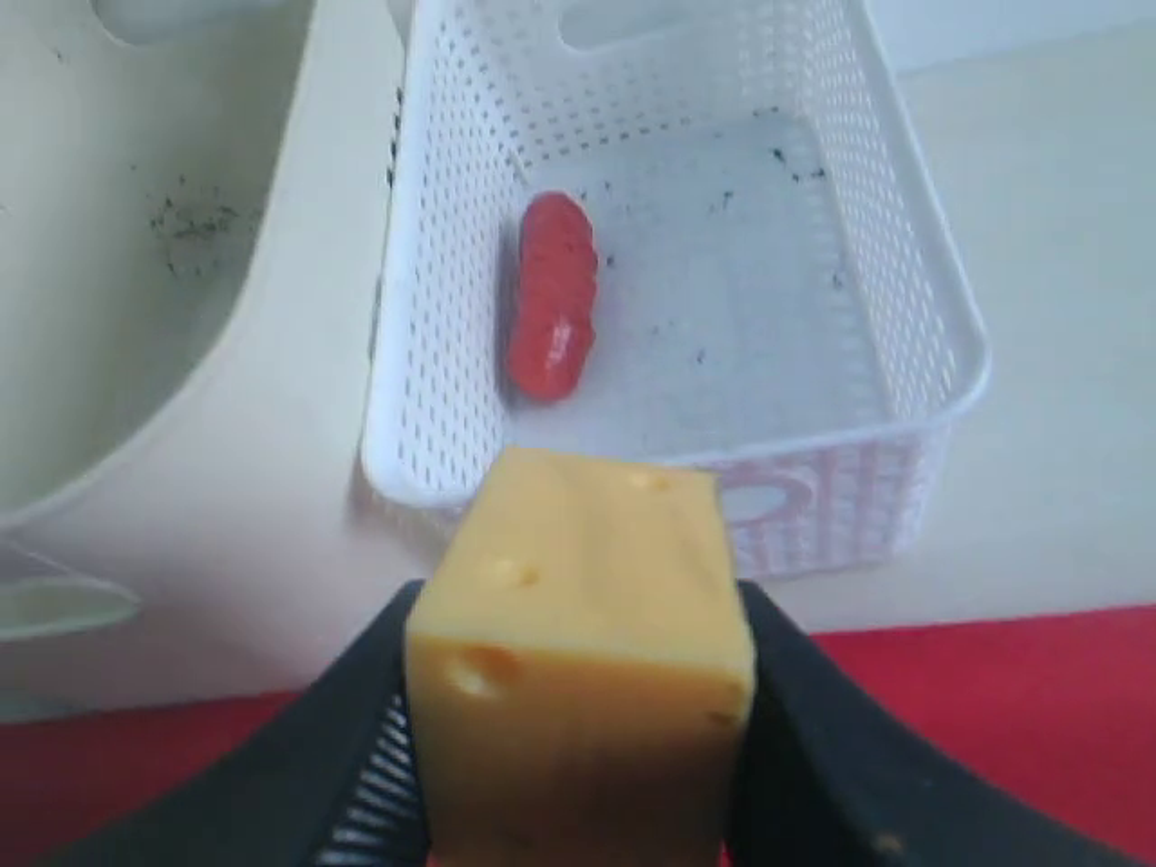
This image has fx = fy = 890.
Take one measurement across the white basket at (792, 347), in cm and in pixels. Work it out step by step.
Real size ≈ 15.6 cm
Edge pixels: (389, 241), (974, 309)
Size in pixels = √((974 − 389)² + (309 − 241)²) = 589 px
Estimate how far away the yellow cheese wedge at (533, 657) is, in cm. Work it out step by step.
Real size ≈ 3.3 cm
Edge pixels: (407, 657), (752, 657)
Size in pixels = 752 − 407 = 345 px
Distance from the camera = focal length × real size ÷ size in pixels = 890 × 3.3 ÷ 345 = 8.5 cm
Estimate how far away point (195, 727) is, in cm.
27.8
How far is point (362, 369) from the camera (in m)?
0.234
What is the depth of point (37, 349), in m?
0.344
